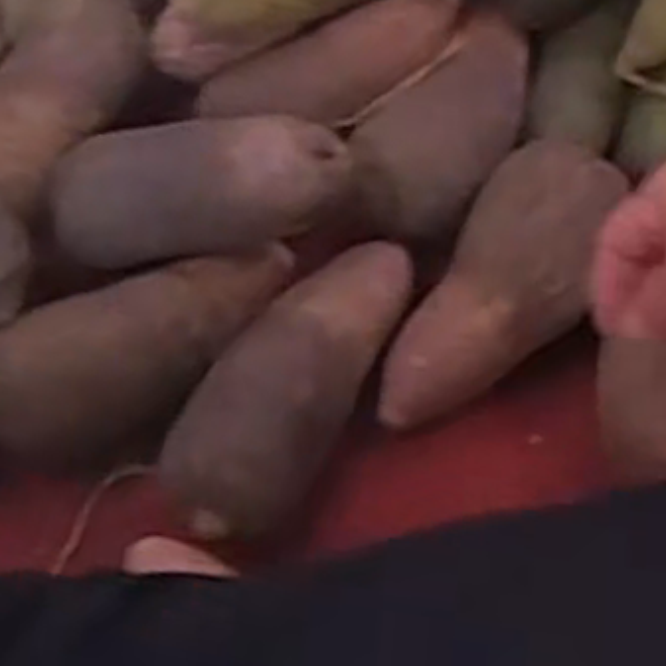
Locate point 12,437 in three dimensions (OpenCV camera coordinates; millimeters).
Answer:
(-158, 52, 670)

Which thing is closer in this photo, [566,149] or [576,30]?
[566,149]

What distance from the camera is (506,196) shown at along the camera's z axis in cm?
70.2

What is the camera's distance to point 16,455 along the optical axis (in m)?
0.673

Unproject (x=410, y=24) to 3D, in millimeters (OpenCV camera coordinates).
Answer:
(42, -170, 765)

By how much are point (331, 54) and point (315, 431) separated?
0.737 feet

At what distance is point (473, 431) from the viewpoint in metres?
0.735

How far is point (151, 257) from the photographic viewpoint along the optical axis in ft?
2.332

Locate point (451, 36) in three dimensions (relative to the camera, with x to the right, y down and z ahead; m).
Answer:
(0.066, -0.165, 0.775)

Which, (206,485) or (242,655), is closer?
(242,655)

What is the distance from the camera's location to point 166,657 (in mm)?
393

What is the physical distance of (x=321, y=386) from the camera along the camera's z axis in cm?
66.9

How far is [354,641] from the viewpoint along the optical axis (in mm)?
388

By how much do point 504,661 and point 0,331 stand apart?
377mm

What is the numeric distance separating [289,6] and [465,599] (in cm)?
43.9

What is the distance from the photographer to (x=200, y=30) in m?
0.751

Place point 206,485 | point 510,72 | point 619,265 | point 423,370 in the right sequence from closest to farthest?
point 619,265 < point 206,485 < point 423,370 < point 510,72

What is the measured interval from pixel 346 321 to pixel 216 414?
0.319 ft

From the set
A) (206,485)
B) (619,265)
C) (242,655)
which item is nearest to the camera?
(242,655)

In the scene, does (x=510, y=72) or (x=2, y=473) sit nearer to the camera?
(x=2, y=473)

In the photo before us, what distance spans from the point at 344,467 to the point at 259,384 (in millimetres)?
108

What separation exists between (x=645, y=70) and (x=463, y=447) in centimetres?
22.4

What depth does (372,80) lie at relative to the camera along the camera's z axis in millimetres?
765
